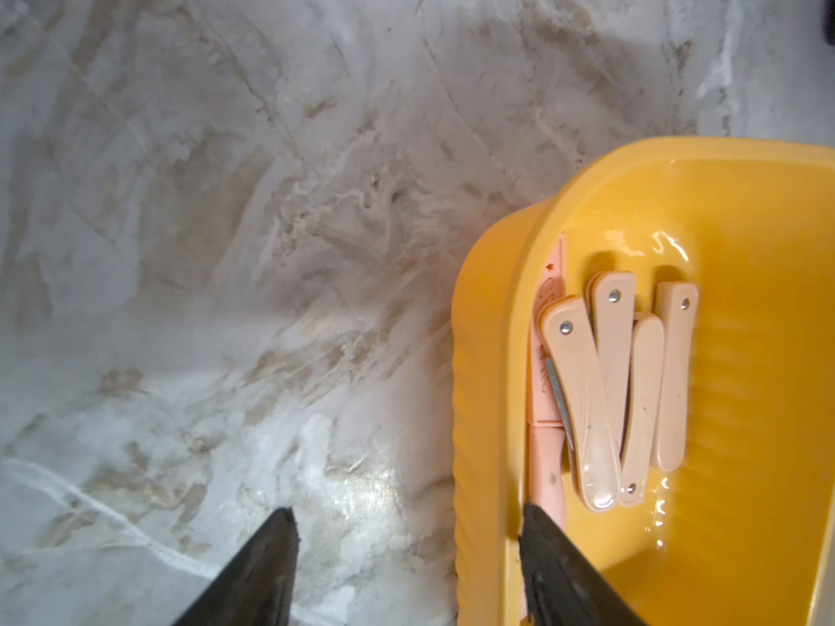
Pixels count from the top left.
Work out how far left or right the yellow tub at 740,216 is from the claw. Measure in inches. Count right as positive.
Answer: +5.5
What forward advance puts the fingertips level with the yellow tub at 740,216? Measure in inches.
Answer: 3.5
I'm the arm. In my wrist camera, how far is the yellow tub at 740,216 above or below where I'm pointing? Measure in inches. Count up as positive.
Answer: +2.4
